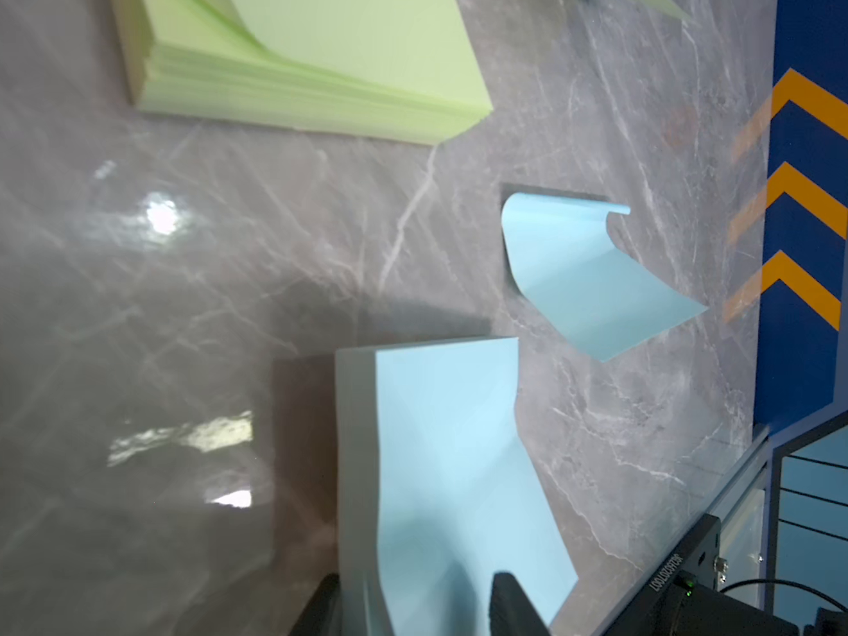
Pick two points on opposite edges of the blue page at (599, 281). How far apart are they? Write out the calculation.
Actual size ≈ 6.3 cm
Endpoints: (533, 194), (644, 340)
Size in pixels = √((644 - 533)² + (340 - 194)²) = 183 px
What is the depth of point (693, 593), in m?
0.260
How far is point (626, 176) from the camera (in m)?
0.209
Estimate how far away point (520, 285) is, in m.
0.154
